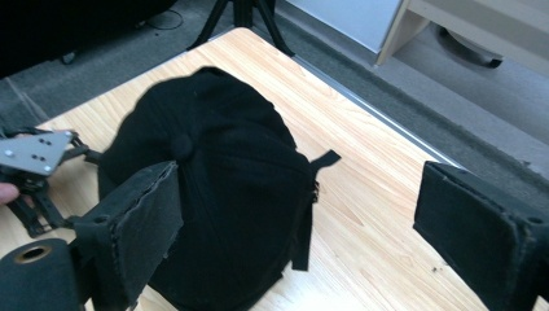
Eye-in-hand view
**Question:** how far away is pixel (73, 16) from the camera in this shot
**Answer:** Depth: 1.25 m.

**Question:** Estimate depth: pixel (451, 184).
**Answer:** 0.08 m, roughly.

**Question:** hey which is further back, pixel (219, 132) or pixel (49, 44)
**Answer:** The more distant is pixel (49, 44).

**Question:** Hey, which is nearer the camera, pixel (337, 27) or pixel (482, 27)?
**Answer:** Pixel (482, 27) is closer to the camera.

**Question:** How far off is pixel (354, 95) from whoever took this picture?
**Answer:** 1.42 m from the camera.

